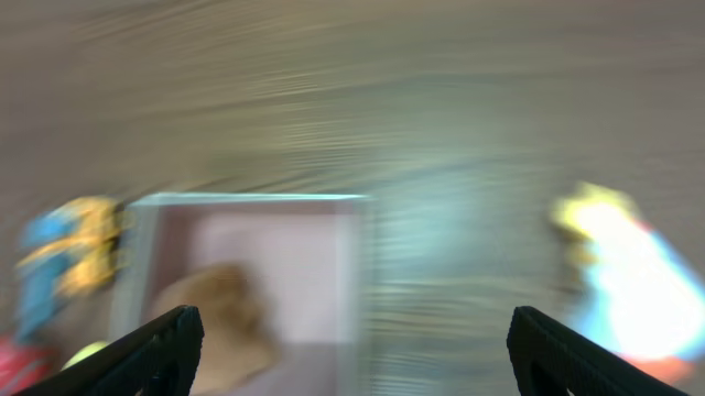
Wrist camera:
Given the wrist camera frame, should the end effector be moved up or down to point directly at the brown plush?
down
You're trying to reach the brown plush. Move left or right?
left
If the hand keeps moving straight where it points, how far until the fingertips are level with the brown plush?
144 mm
